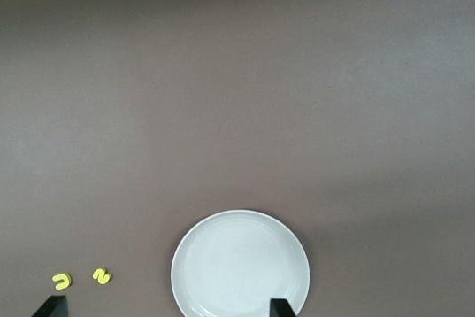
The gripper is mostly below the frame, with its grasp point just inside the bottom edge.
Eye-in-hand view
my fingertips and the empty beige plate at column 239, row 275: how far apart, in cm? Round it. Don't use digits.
thirty-six centimetres
